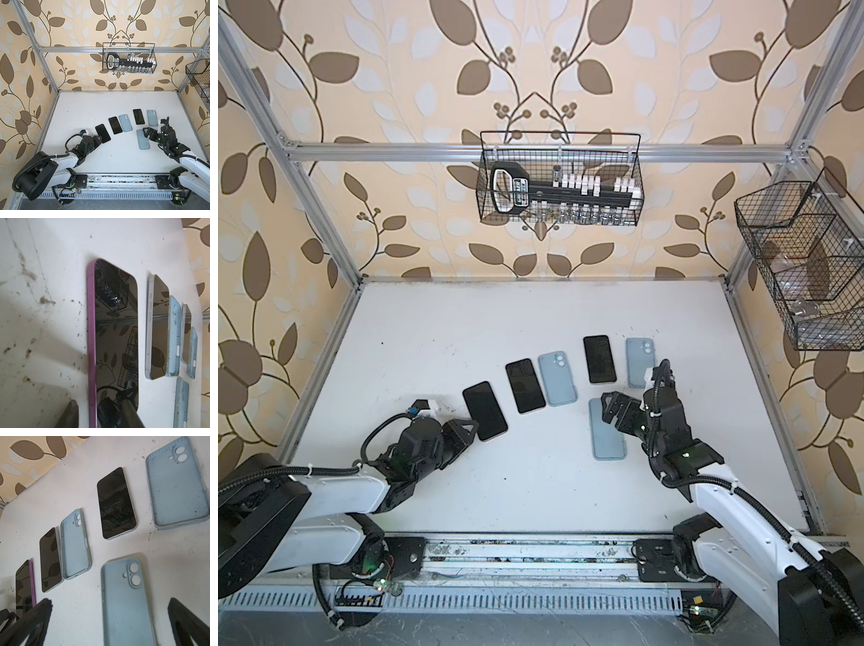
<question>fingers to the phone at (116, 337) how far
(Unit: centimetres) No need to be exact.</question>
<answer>6 centimetres</answer>
